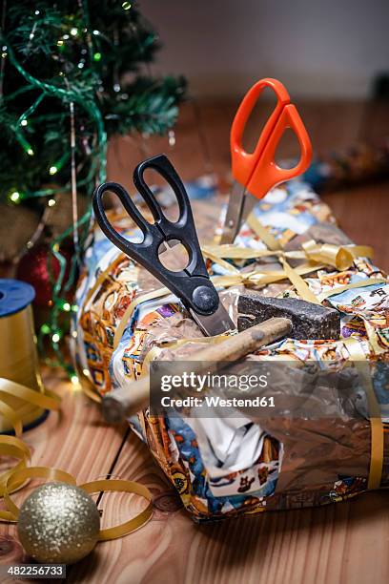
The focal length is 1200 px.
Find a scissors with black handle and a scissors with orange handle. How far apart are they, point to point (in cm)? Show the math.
Scissors with black handle: pixel (163, 237), depth ≈ 103.4 cm
Scissors with orange handle: pixel (262, 156), depth ≈ 110.8 cm
Difference in the image plane ≈ 11.9 cm
Depth difference = 110.8 − 103.4 = 7.4 cm
Total distance = √(difference in the image plane² + depth difference²) = √(11.9² + 7.4²) = 14.0 cm
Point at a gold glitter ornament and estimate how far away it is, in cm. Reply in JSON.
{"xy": [58, 524], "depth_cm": 92.5}
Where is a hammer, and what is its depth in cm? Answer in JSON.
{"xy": [239, 344], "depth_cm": 93.7}
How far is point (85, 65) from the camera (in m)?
1.233
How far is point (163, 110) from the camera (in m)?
1.264
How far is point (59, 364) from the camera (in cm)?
123.8
